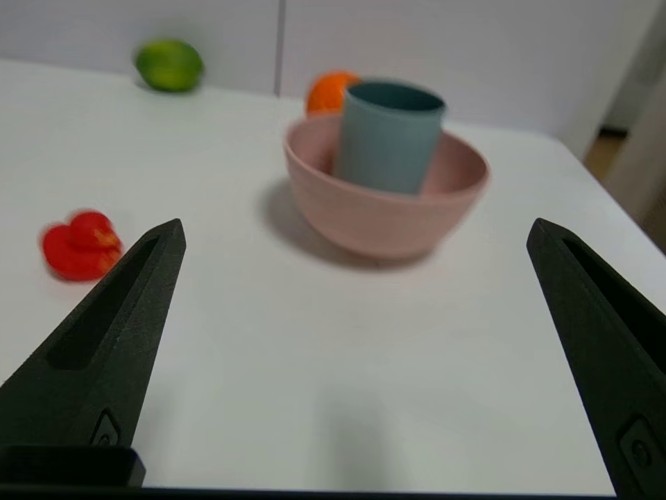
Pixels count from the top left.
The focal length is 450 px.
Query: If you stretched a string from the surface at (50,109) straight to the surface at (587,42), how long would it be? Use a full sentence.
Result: Measured point to point, the surface at (50,109) and the surface at (587,42) are 650 mm apart.
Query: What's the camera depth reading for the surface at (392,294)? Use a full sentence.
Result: From the lens, the surface at (392,294) is about 316 mm away.
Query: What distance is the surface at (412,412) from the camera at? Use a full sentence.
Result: Relative to the camera, the surface at (412,412) sits at a depth of 239 mm.
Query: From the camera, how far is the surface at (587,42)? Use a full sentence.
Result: Seen from the camera, the surface at (587,42) lies at a depth of 576 mm.
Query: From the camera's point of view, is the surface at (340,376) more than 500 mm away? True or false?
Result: False.
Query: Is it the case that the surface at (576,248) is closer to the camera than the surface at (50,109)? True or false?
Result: True.
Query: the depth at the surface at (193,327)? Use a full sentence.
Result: The range from the camera to the surface at (193,327) is 265 mm.
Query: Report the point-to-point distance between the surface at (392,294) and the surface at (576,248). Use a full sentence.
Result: The surface at (392,294) and the surface at (576,248) are 212 mm apart.
